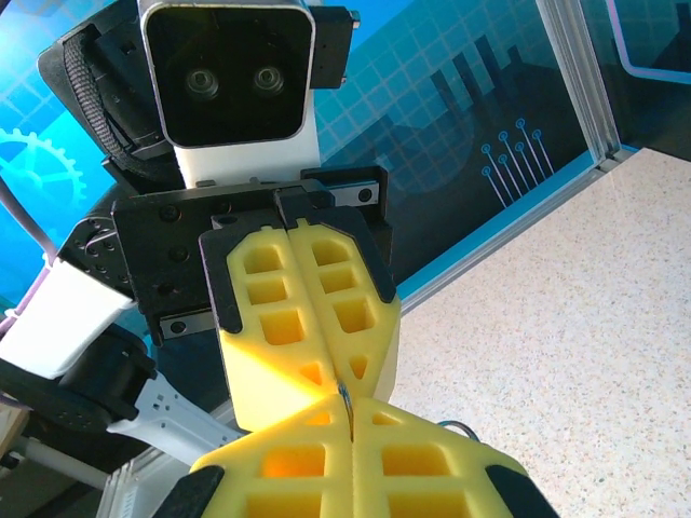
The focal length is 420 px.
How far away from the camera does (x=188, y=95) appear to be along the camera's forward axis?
0.391ft

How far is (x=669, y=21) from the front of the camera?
0.53 m

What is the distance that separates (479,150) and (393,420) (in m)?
0.76

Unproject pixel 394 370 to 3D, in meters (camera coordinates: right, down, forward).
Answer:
(0.013, 0.030, 0.117)

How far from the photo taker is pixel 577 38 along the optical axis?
67.2 centimetres

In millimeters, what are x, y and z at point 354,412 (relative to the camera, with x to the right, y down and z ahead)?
(1, 29, 81)

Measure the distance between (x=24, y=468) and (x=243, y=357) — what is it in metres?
2.37

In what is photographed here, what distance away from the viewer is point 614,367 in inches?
20.12

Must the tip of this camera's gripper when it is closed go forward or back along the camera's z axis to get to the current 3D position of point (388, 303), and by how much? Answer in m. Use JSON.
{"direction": "forward", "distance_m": 0.026}

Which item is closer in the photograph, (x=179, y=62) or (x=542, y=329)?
(x=179, y=62)

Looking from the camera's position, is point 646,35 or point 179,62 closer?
point 179,62

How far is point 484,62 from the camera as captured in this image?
688 millimetres

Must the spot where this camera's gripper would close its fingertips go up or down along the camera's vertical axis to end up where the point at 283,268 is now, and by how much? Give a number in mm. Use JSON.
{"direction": "up", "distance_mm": 33}

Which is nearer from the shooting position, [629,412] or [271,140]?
[271,140]

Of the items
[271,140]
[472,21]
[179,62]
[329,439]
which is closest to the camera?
[329,439]

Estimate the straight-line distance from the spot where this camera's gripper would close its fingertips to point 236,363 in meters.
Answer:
0.03

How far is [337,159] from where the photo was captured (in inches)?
28.35

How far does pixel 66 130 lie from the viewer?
0.61 metres

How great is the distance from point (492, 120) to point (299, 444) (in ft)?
2.55

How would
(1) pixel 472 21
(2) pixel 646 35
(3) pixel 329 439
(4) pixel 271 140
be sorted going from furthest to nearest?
(1) pixel 472 21
(2) pixel 646 35
(4) pixel 271 140
(3) pixel 329 439

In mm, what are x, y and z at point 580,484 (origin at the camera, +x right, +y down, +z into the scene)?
(253, 239, 453)

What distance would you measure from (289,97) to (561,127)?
791 mm

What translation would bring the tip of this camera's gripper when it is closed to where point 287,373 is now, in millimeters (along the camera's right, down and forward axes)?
(-16, -8, 8)

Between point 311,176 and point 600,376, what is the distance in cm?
50.8

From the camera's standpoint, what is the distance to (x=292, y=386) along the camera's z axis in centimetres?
10.0

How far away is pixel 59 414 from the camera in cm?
39.3

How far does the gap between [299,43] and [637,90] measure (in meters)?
0.74
